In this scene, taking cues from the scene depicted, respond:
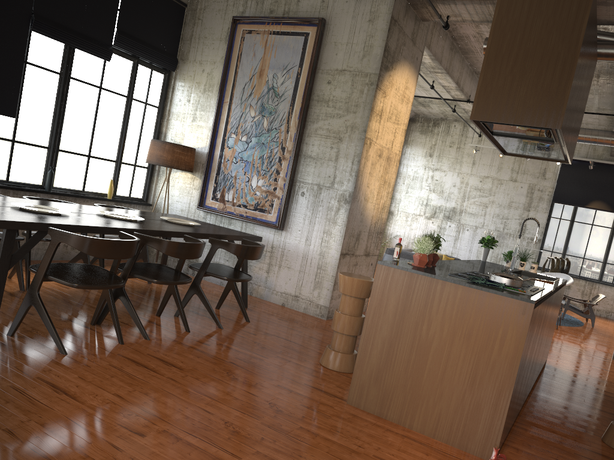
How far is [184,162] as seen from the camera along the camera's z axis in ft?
27.2

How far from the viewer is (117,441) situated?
318cm

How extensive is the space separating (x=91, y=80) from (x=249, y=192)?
111 inches

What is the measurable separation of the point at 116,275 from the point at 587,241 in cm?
1507

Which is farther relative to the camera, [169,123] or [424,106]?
[424,106]

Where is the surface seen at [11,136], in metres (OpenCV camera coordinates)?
(-3.88, -1.46, 6.99)

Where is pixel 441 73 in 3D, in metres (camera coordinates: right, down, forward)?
(2.74, -3.53, 10.81)

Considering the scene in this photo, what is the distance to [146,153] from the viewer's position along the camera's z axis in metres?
9.00

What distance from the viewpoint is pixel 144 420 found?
3.51 meters

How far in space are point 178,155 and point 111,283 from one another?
398 cm

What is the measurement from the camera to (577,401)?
6.12 meters

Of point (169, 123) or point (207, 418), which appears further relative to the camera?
point (169, 123)

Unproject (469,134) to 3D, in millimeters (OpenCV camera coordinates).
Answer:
(5381, -3742, 17633)

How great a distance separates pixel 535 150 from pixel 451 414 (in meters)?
2.59

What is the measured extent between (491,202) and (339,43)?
1125 centimetres

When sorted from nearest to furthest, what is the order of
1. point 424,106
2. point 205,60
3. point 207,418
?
point 207,418 < point 205,60 < point 424,106

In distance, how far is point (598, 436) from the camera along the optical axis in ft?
16.6

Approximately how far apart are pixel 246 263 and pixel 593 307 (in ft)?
41.9

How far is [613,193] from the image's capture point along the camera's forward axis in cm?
1558

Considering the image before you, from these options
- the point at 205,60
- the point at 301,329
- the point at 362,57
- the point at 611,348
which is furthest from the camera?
the point at 611,348

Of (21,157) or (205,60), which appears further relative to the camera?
(205,60)

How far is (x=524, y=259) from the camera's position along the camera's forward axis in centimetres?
778

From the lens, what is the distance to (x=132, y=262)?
5139mm
